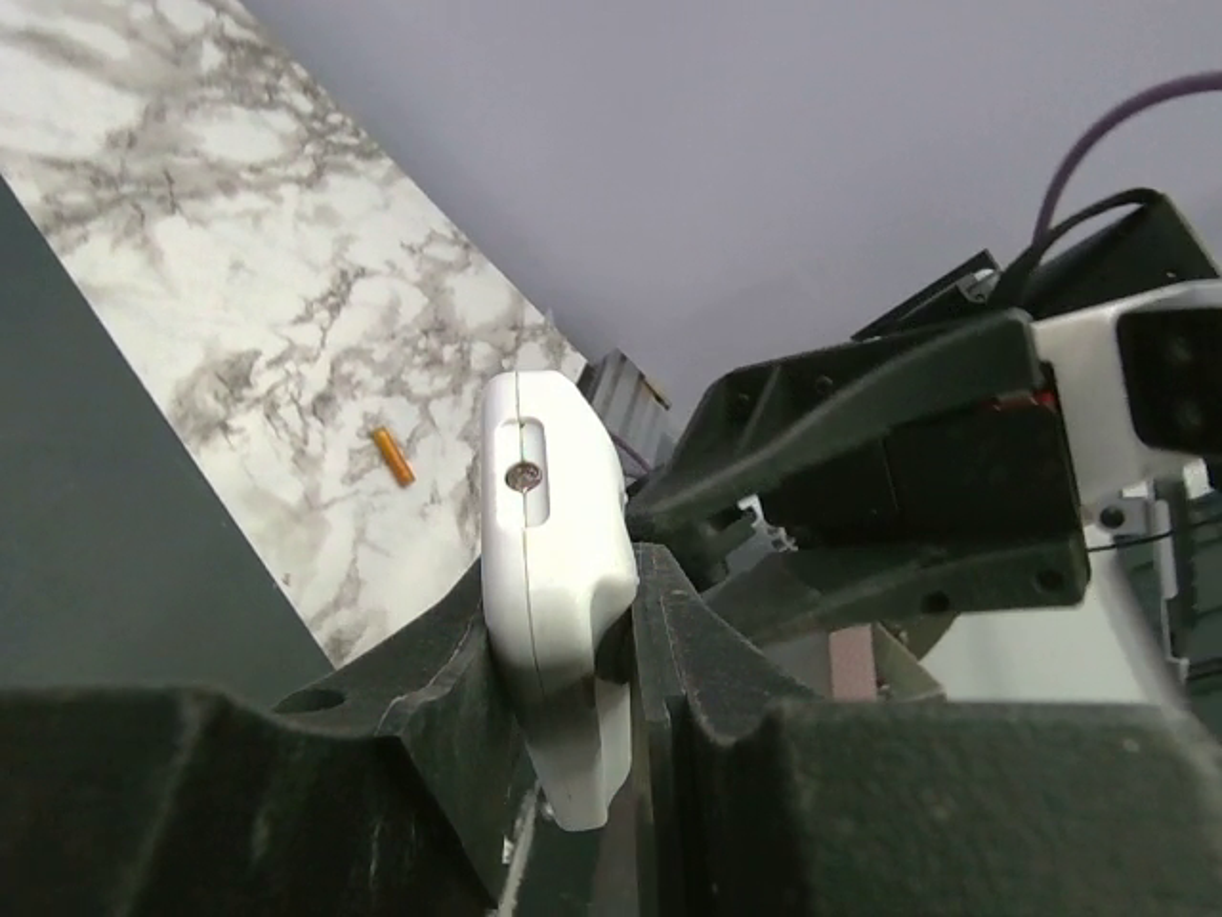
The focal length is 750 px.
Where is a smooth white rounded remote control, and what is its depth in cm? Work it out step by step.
Pixel: (554, 533)
Endpoints: (484, 600), (631, 600)
Apparent span = 631 - 484 = 147 px
Actual span ≈ 2.0 cm
Distance from the camera = focal length * actual span / apparent span = 750 * 2.0 / 147 = 10.2 cm
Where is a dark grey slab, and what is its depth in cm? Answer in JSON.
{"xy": [134, 583], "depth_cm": 31.3}
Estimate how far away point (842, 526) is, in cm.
25.6
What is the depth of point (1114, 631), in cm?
221.1
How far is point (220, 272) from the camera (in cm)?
48.0
